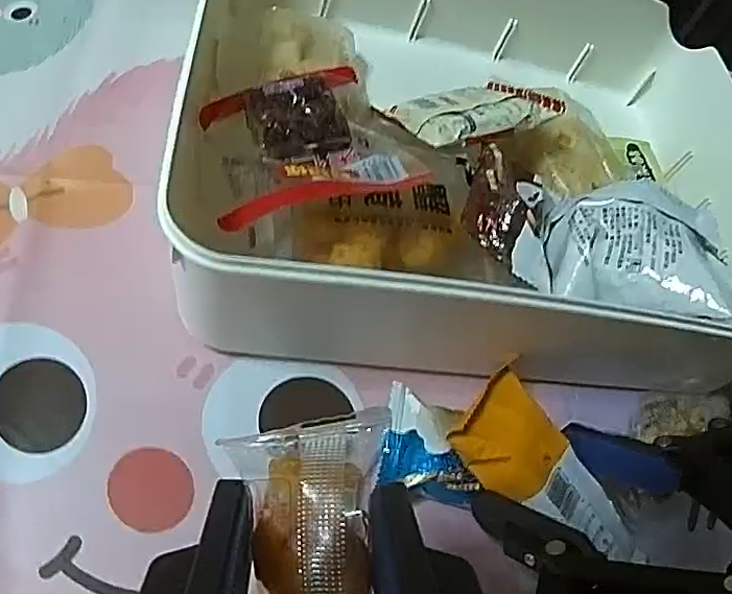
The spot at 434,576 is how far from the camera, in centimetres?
8.9 cm.
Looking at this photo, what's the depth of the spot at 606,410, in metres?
0.311 m.
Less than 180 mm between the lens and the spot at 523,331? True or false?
False.
